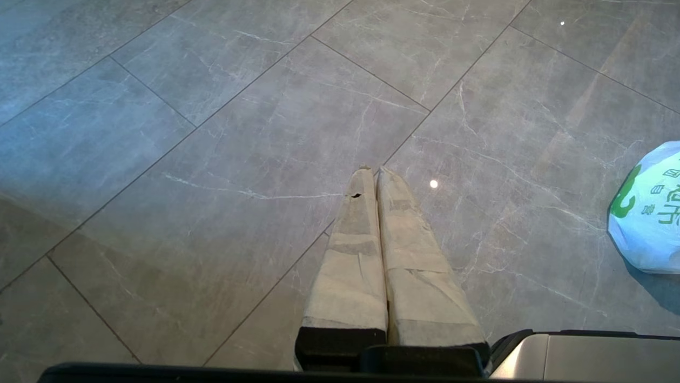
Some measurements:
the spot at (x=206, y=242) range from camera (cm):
73.4
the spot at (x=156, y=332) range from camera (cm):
65.7
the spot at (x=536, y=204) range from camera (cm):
77.8
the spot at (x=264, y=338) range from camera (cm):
65.4
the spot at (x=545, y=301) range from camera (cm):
68.7
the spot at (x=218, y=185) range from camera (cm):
79.1
